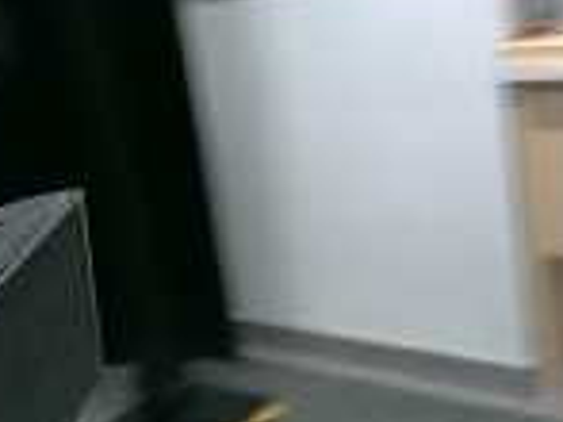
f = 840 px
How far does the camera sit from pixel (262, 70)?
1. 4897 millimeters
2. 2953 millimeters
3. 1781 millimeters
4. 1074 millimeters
3
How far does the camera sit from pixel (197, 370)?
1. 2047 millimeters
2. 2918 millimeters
1
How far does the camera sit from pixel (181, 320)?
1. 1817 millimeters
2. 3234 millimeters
1
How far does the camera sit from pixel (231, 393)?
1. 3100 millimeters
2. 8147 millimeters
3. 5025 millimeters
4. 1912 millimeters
4
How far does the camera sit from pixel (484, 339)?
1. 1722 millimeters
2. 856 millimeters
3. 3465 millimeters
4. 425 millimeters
1
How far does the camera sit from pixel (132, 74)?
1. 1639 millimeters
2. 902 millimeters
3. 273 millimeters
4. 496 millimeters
1
